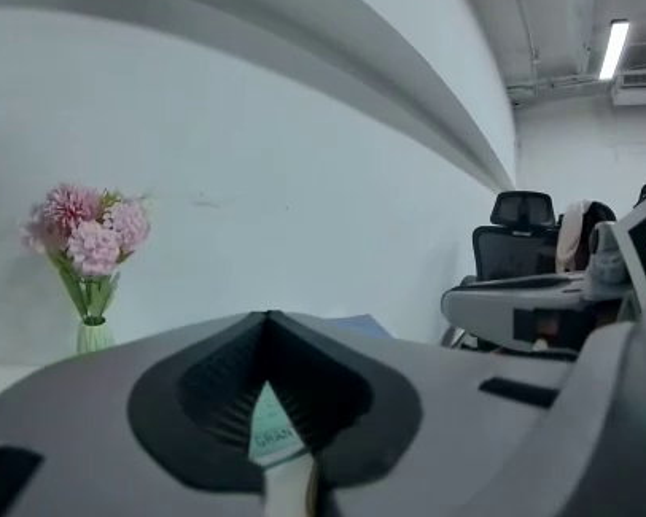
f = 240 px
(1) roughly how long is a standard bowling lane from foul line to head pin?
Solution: about 18.3 m (60 ft)
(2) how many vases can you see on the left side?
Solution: There's one vase on the left.
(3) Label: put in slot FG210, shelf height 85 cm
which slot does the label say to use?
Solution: The label says slot FG210.
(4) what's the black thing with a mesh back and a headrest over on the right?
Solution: an office chair
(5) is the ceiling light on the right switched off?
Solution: no, it's on
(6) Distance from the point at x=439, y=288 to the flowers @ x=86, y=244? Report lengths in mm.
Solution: 1407
